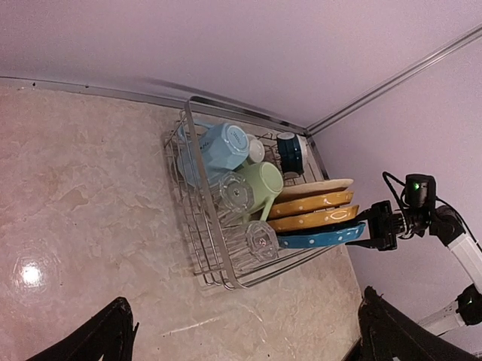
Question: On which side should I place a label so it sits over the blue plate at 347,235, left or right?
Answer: right

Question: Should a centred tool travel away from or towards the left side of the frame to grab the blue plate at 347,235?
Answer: away from

